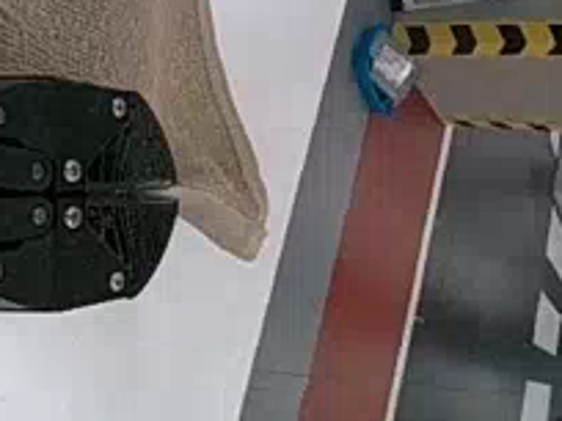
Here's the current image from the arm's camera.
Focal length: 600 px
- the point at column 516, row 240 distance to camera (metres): 4.81
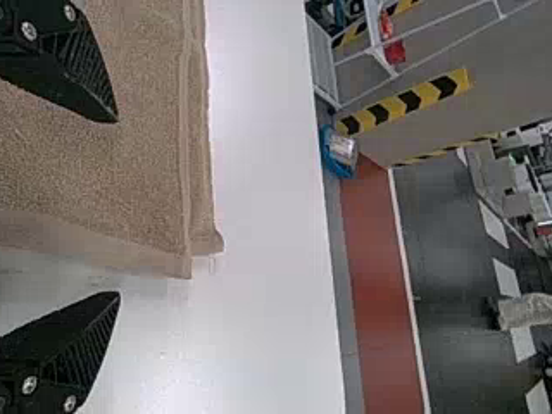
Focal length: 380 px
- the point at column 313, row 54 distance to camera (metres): 2.27
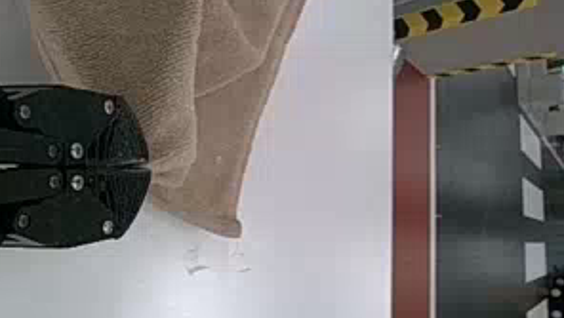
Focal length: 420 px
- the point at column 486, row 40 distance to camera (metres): 2.36
